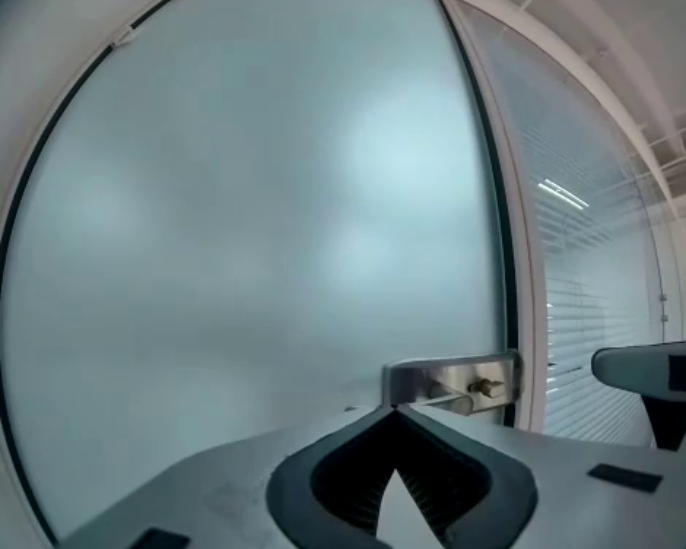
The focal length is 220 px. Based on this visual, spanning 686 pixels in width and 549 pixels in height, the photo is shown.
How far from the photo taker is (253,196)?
24.5 cm

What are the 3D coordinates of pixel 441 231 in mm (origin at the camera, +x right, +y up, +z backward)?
(121, 57, -257)

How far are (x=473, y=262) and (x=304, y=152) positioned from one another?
254 mm

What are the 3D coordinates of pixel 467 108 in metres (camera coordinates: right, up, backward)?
(0.210, 0.314, -0.316)

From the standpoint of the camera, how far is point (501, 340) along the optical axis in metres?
0.235

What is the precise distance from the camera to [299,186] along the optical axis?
252 mm

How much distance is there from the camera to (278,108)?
274 millimetres

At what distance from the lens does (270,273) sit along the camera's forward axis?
0.753 ft

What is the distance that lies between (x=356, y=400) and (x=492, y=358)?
173 millimetres

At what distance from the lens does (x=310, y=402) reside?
0.676 ft

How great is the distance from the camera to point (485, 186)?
282 millimetres

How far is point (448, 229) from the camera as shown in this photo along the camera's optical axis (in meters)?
0.259

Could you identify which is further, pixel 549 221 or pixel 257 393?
pixel 549 221

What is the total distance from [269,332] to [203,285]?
8.6 cm

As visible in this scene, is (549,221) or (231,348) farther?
(549,221)

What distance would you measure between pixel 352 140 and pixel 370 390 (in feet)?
0.998

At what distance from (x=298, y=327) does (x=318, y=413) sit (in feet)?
0.302

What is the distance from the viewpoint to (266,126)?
266 millimetres

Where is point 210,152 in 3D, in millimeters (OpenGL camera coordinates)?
(-170, 153, -253)

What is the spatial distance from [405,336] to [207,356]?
20.9 cm

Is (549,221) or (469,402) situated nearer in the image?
(469,402)
